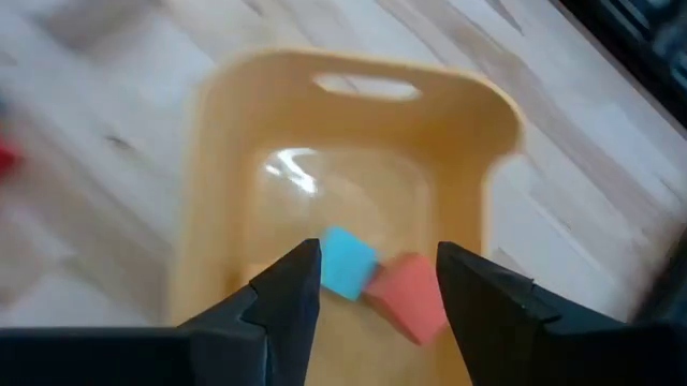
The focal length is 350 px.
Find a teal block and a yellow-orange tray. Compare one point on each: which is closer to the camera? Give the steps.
Teal block: at (346, 261), depth ~ 17.9 cm
Yellow-orange tray: at (365, 64), depth ~ 14.7 cm
Comparison: 14.7 < 17.9
Closer: yellow-orange tray
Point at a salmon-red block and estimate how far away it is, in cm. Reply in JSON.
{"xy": [411, 294], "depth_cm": 15.7}
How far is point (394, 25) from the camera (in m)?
0.238
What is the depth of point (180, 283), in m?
0.120
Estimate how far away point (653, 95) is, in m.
0.268
